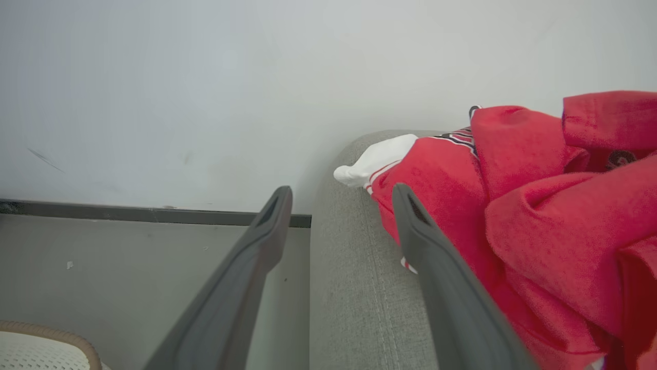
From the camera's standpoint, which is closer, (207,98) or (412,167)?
(412,167)

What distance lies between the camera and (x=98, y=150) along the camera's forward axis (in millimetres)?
421

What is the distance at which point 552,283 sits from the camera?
0.11 meters

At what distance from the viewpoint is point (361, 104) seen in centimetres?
38.2

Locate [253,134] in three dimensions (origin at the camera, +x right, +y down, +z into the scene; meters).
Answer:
(-0.121, -0.079, 0.414)

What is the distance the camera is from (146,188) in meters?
0.49

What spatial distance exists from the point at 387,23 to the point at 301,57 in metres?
0.11

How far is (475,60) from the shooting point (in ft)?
1.11

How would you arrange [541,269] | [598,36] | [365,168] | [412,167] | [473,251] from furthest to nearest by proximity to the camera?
1. [598,36]
2. [365,168]
3. [412,167]
4. [473,251]
5. [541,269]

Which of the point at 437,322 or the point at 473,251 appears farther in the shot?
the point at 473,251

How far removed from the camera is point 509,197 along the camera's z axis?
0.12 m

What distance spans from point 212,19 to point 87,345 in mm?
404

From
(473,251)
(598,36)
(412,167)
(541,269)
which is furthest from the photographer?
(598,36)

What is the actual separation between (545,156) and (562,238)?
1.95 inches

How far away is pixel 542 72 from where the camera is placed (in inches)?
13.75

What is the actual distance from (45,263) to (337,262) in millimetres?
596

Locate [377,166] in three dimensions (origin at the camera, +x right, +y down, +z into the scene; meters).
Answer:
(0.048, -0.016, 0.245)

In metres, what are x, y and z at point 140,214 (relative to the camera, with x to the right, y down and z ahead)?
(-0.401, 0.068, 0.536)

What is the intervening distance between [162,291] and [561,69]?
2.426 ft

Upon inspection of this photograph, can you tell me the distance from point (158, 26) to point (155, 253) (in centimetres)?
41.7

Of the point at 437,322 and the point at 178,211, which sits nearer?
the point at 437,322

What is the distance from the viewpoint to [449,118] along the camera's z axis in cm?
40.3

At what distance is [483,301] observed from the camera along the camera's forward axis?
0.06 m
